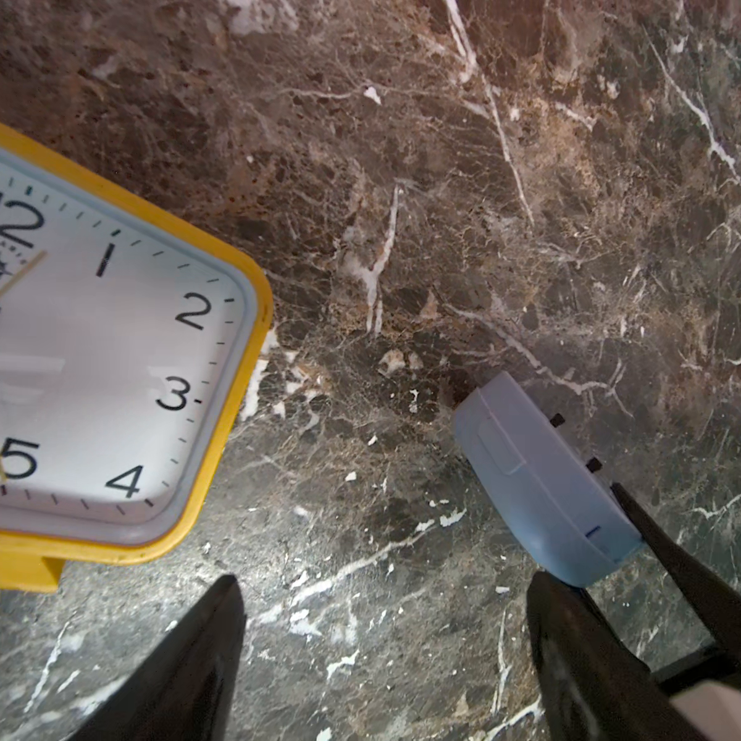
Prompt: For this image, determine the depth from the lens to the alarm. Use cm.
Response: 11.8 centimeters.

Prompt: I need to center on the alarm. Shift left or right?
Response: Left.

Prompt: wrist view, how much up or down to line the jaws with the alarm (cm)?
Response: Up 4.2 centimeters.

